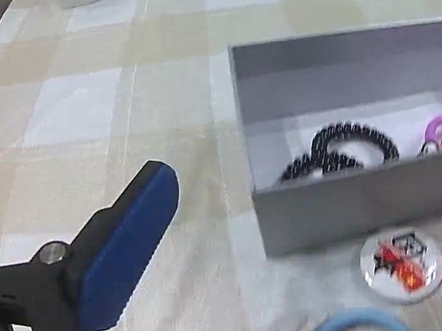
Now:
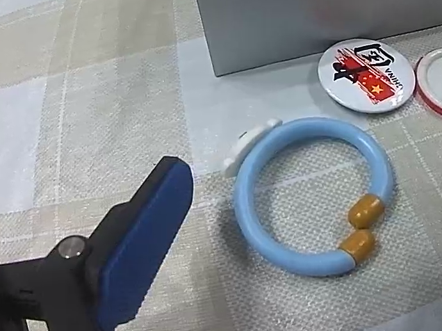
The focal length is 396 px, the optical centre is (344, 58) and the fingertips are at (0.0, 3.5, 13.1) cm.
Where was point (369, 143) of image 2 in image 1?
[402, 328]
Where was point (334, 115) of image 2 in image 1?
[373, 303]
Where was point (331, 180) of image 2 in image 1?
out of view
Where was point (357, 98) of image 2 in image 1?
[393, 290]
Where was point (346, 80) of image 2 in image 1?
[385, 273]
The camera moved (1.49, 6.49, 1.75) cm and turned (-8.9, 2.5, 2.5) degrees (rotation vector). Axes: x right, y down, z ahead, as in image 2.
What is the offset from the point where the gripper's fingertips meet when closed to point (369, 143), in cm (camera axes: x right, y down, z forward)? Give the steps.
Match in image 1: (402, 328)
Lens distortion: too large to triangulate
Depth by eye: about 14.4 cm
Right of the camera = (x - centre x) * depth / focal length = (369 - 344) * 14.4 / 396 = 0.9 cm
Down from the camera = (y - centre y) * depth / focal length = (143 - 58) * 14.4 / 396 = 3.1 cm
Offset = (right, down, depth) - fingertips = (0.9, 3.1, 14.4) - (0.0, 3.5, 13.1) = (0.9, -0.4, 1.3) cm
Is that point where the fingertips would close? maybe
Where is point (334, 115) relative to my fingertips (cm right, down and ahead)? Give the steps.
Match in image 1: (373, 303)
Lens distortion: too large to triangulate
Depth by eye: about 16.0 cm
Right of the camera = (x - centre x) * depth / focal length = (334 - 344) * 16.0 / 396 = -0.4 cm
Down from the camera = (y - centre y) * depth / focal length = (115 - 58) * 16.0 / 396 = 2.3 cm
Offset = (right, down, depth) - fingertips = (-0.4, 2.3, 16.0) - (0.0, 3.5, 13.1) = (-0.4, -1.2, 2.9) cm
Is that point where the fingertips would close? no
